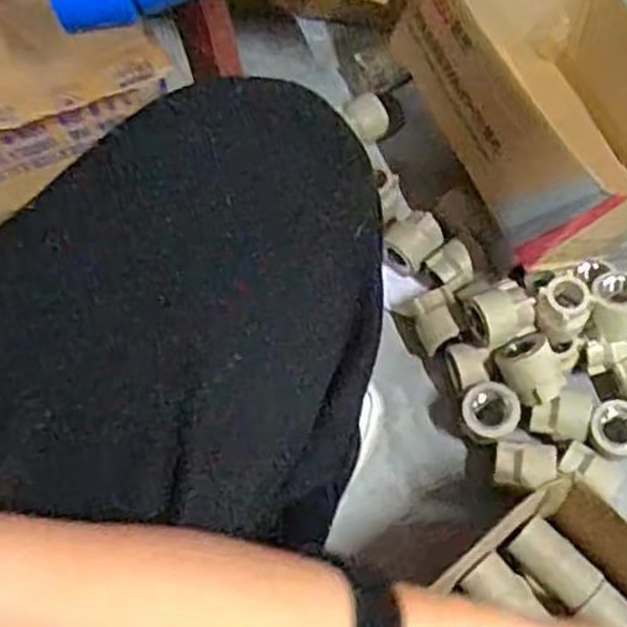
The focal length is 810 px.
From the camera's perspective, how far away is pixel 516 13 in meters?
0.762

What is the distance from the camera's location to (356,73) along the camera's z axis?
811 mm

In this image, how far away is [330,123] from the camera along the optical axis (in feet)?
1.010

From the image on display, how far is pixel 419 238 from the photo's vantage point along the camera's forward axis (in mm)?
715

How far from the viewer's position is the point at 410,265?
0.711 metres

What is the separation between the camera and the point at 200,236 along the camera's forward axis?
33.3 centimetres

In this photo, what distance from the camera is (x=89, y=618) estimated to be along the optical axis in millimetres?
235

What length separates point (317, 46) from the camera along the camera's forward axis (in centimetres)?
85.3
